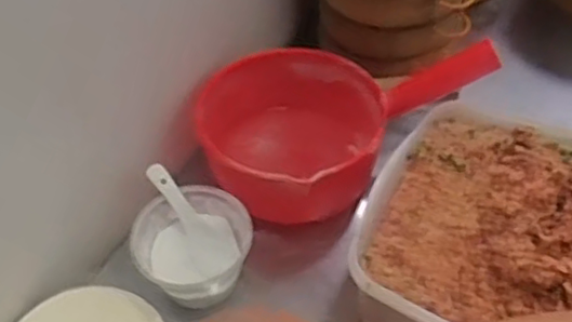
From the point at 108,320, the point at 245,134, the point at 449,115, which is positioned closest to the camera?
the point at 108,320

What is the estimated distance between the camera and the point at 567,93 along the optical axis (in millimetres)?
895

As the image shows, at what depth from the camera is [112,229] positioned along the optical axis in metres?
0.773

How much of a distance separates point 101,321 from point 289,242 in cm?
22.8

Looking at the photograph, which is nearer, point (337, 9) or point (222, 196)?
point (222, 196)

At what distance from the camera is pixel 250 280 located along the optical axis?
28.80 inches

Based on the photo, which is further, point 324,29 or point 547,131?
point 324,29

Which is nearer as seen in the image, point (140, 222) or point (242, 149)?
point (140, 222)

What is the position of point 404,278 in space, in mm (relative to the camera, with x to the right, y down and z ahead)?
(106, 104, 617)

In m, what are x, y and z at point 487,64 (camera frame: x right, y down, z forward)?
(0.206, -0.099, 0.710)

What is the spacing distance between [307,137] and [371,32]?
150 mm

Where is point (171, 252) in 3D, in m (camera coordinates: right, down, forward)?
(-0.120, 0.095, 0.721)

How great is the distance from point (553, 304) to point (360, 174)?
232 millimetres

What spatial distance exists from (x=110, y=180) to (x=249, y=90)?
0.632ft

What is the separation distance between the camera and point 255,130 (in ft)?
2.740

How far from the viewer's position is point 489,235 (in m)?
0.686

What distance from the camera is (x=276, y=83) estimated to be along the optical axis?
82.5 centimetres

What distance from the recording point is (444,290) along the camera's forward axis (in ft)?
2.045

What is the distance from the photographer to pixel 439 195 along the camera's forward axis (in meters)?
0.672

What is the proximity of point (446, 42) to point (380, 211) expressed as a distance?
303 millimetres

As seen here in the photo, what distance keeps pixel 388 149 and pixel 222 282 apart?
274 millimetres

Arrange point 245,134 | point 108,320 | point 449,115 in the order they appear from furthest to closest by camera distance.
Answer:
point 245,134, point 449,115, point 108,320

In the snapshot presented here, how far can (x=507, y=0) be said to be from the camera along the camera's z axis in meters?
1.018
